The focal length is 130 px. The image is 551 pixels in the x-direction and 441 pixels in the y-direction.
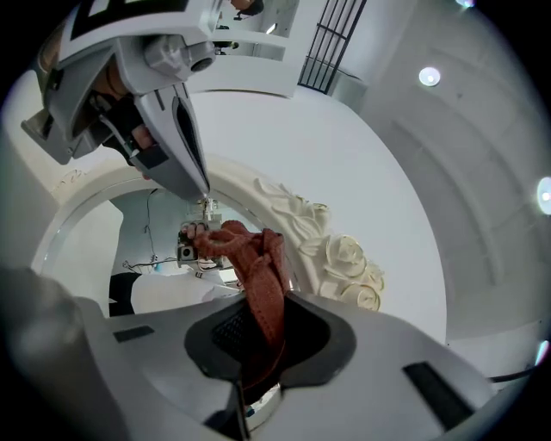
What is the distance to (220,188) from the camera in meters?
0.181

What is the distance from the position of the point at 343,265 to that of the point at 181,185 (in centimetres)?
15.9

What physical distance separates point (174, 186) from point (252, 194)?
0.093 meters

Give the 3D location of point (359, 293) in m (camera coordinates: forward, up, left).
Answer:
(0.102, -0.067, -0.079)

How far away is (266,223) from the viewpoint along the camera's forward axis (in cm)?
16.4

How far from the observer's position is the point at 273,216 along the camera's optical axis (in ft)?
0.501

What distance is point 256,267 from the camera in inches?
3.59

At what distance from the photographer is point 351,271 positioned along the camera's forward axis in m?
0.112

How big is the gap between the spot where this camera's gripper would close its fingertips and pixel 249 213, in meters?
0.102

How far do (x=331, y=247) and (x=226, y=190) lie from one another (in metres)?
0.155

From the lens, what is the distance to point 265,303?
79mm

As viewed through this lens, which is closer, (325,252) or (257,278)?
(257,278)

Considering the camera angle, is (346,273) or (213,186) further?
(213,186)

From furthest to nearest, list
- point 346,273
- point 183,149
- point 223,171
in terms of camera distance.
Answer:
1. point 223,171
2. point 346,273
3. point 183,149

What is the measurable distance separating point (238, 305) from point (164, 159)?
10.2 centimetres

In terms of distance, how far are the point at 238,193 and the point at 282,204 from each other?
0.213 feet

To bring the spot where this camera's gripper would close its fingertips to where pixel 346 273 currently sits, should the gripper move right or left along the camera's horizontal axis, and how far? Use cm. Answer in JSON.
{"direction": "right", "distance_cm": 7.5}

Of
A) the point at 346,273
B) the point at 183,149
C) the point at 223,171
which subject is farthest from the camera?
the point at 223,171

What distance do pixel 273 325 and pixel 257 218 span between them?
0.410ft

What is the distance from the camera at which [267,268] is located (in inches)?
3.65

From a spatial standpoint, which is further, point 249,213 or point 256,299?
point 249,213

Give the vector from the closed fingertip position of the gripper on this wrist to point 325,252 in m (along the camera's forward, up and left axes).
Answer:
(0.021, 0.021, -0.057)

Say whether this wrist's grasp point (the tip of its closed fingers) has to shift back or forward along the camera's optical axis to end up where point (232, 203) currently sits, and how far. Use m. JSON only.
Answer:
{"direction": "forward", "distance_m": 0.082}

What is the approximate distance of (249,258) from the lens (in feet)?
0.313

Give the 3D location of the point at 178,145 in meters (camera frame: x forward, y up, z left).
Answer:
(0.067, 0.051, 0.064)

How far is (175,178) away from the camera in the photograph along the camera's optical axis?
0.253 ft

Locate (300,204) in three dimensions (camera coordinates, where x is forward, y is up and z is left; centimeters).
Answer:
(15.1, 2.1, -2.9)
